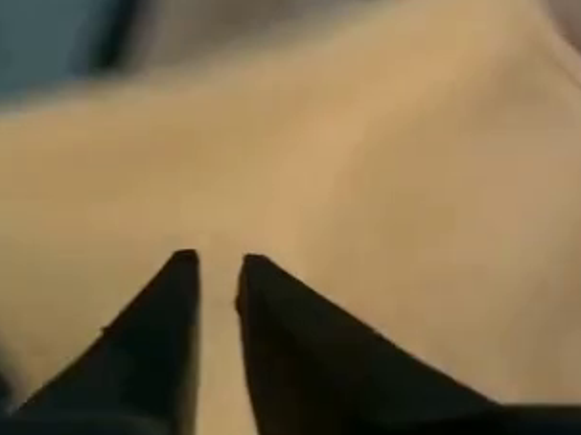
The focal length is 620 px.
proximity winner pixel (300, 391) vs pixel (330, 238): pixel (300, 391)
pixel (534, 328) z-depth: 235 mm
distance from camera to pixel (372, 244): 236 mm
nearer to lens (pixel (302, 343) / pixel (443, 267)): pixel (302, 343)
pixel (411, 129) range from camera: 250 mm
